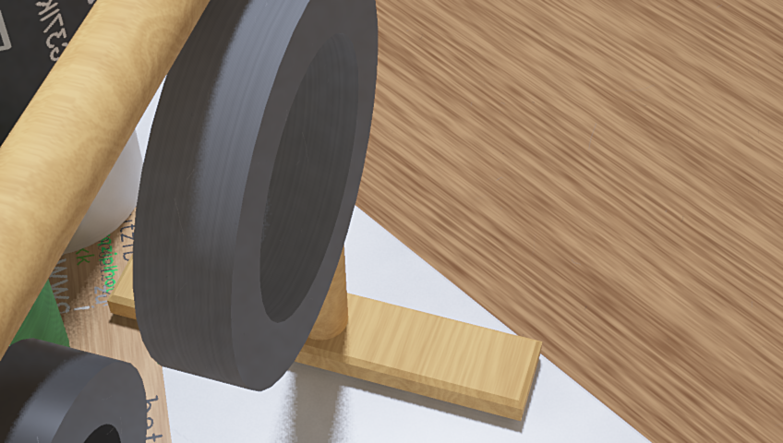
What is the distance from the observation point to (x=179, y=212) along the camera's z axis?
301 mm

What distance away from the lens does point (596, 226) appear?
4.599ft

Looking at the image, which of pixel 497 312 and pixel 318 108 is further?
pixel 497 312

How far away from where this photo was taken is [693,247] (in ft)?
4.540

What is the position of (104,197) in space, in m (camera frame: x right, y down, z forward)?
(-0.111, -0.009, 0.530)

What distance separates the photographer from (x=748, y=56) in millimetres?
1554

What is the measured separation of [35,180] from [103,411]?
0.048 meters

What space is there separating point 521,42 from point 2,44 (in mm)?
1163

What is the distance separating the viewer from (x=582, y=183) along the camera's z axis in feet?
4.719

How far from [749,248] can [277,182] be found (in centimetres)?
106.6

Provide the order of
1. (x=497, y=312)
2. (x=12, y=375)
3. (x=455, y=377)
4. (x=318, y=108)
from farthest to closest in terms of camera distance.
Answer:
(x=497, y=312) → (x=455, y=377) → (x=318, y=108) → (x=12, y=375)

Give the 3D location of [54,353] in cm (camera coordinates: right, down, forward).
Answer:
(-6.4, 2.5, 26.0)

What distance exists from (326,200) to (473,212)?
1030mm

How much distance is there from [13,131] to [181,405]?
0.839 ft

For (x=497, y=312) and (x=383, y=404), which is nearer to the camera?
(x=383, y=404)

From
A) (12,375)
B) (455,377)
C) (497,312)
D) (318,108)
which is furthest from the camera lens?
(497,312)

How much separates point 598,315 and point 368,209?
0.262 meters

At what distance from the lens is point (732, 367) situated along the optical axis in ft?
4.246

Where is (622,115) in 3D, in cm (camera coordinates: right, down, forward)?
(25.3, -11.6, 149.8)

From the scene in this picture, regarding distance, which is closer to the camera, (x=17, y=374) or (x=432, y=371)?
(x=17, y=374)

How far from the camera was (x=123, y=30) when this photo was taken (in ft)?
0.880

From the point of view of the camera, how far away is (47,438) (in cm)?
24.0

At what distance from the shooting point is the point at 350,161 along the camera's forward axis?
0.388 meters
